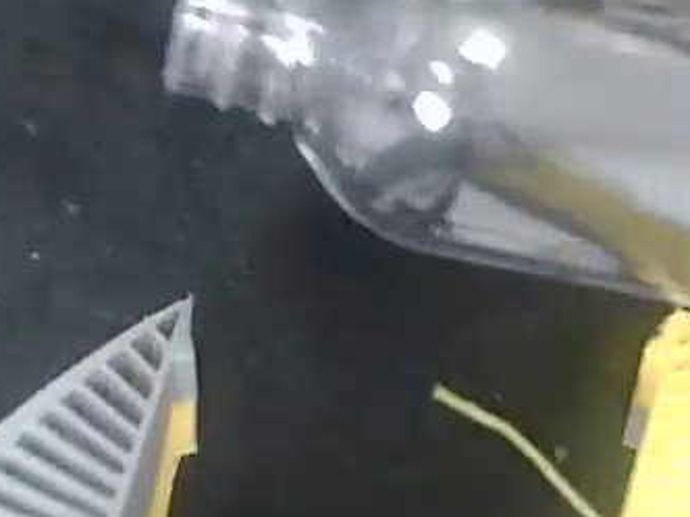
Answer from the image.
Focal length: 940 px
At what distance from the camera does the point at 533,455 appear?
That's 17.6 centimetres.
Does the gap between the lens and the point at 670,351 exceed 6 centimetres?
yes
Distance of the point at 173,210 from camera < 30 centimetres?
yes
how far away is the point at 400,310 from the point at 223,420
3.8 centimetres
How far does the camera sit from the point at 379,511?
Somewhere near 18.2 centimetres.
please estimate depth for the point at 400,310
About 15.9 centimetres from the camera.
